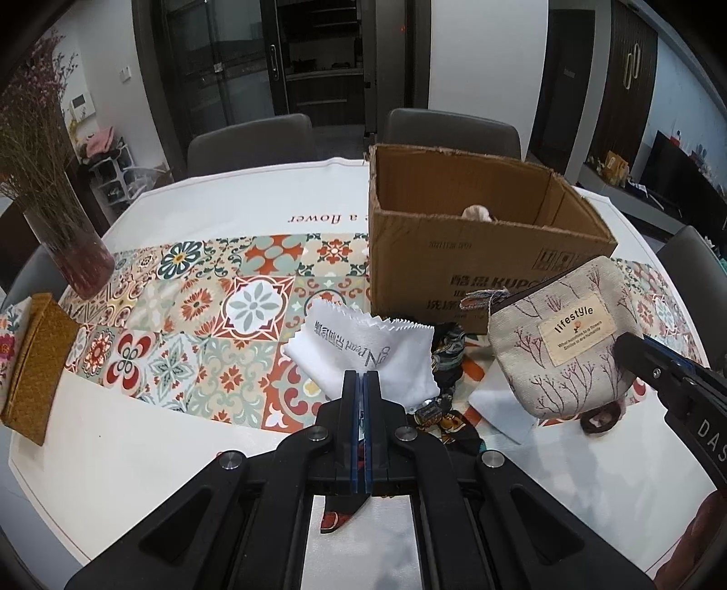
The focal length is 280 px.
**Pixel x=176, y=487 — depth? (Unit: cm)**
Close to 19.8cm.

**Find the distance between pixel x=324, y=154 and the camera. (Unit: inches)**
About 90.1in.

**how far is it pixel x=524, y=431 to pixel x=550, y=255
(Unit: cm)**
~17.1cm

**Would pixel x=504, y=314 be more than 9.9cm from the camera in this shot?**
Yes.

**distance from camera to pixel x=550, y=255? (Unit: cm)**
Approximately 19.1cm.

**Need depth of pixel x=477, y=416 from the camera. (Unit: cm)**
Maybe 24.3cm.

